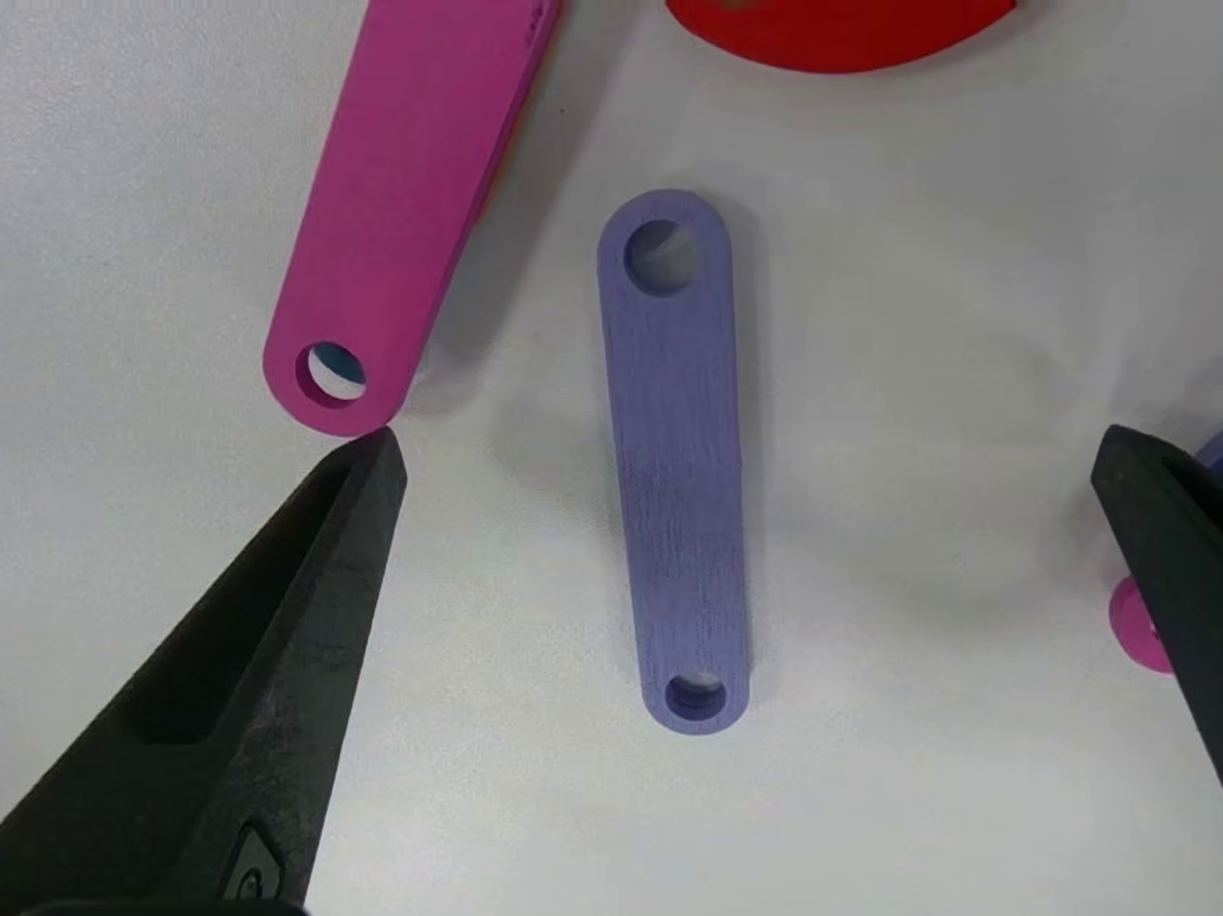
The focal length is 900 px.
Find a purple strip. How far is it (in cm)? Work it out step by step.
Location: (676, 460)
Edges: (617, 466), (741, 458)
Apparent span = sqrt((741 - 617)**2 + (466 - 458)**2) = 124 px
Physical span ~ 1.9 cm
Distance from the camera = focal length * physical span / apparent span = 900 * 1.9 / 124 = 13.8 cm
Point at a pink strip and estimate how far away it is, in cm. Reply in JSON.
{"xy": [406, 210], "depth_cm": 11.4}
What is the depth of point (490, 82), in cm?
10.8
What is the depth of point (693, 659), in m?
0.148
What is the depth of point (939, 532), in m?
0.141
